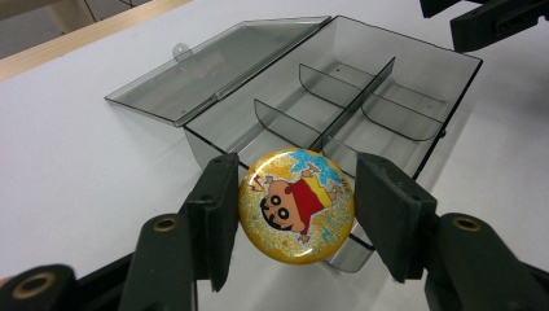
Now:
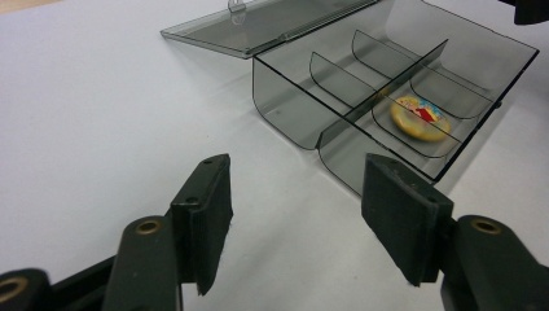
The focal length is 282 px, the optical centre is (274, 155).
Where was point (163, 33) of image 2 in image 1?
[107, 99]
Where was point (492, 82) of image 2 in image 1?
[447, 92]
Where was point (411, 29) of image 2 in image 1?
[358, 50]
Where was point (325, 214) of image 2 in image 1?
[280, 281]
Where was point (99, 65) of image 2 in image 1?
[42, 147]
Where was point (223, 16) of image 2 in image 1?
[169, 67]
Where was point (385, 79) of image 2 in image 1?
[336, 110]
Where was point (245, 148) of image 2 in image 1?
hidden
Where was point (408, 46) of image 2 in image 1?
[359, 66]
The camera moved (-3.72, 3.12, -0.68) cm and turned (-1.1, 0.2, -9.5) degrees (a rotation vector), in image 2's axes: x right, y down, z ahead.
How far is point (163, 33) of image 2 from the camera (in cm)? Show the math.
In image 1: (107, 99)
Lens distortion: small
With the camera's turn undone = (107, 99) rotated by (1.1, -0.2, 9.5) degrees = (117, 66)
Parallax in x = 117 - 163 = -46 px
Pixels from centre = 117 - 274 = -157 px
Depth = (focal length × move right - pixels from centre × move ahead) / parallax = (282 × (-3.72) - (-157) × (-0.68)) / (-46) = (-1049.04 - 106.76) / (-46) = -1155.8 / (-46) = 25.1 cm
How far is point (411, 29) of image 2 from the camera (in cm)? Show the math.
In image 1: (358, 50)
Lens distortion: small
With the camera's turn undone = (358, 50) rotated by (1.1, -0.2, 9.5) degrees = (374, 59)
Parallax in x = 374 - 411 = -37 px
Pixels from centre = 374 - 274 = 100 px
Depth = (focal length × move right - pixels from centre × move ahead) / parallax = (282 × (-3.72) - 100 × (-0.68)) / (-37) = (-1049.04 - (-68)) / (-37) = -981.04 / (-37) = 26.5 cm
